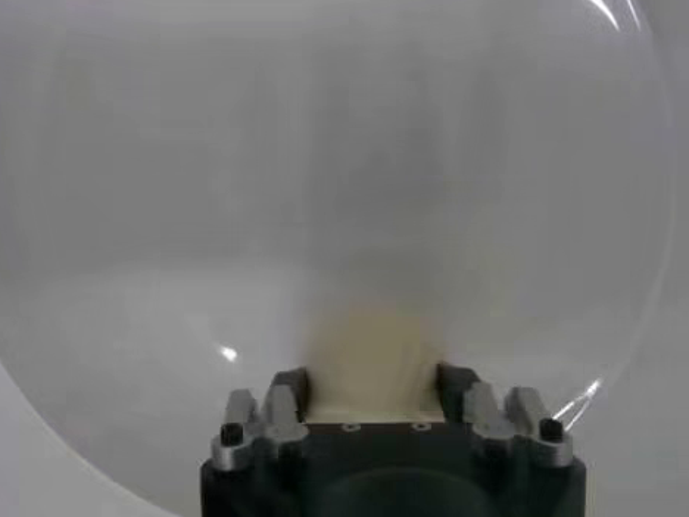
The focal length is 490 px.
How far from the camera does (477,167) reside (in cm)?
23.0

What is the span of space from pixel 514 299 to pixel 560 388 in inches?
2.10

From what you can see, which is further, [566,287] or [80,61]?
[566,287]

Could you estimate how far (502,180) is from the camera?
0.232 meters

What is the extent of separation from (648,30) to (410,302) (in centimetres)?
16.7

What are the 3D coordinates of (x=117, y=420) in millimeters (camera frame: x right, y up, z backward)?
(-106, -75, -225)

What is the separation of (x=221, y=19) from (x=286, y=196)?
0.081 m

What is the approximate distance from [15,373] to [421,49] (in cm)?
23.3

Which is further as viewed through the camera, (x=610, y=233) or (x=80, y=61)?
(x=610, y=233)

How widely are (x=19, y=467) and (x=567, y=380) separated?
0.892 ft

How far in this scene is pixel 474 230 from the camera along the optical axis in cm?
23.4

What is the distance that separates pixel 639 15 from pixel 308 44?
15.2cm

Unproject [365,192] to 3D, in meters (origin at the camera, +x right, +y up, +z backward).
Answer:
(0.010, 0.031, -0.228)

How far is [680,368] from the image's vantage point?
0.834 ft

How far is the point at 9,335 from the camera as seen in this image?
0.212m

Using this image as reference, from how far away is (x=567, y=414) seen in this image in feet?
0.810

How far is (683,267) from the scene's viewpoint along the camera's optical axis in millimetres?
249

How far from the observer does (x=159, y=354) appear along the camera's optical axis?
8.90 inches

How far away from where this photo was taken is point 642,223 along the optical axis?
236 millimetres

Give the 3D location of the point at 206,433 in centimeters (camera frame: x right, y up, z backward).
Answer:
(-6.6, -8.3, -23.0)

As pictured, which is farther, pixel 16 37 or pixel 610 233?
pixel 610 233
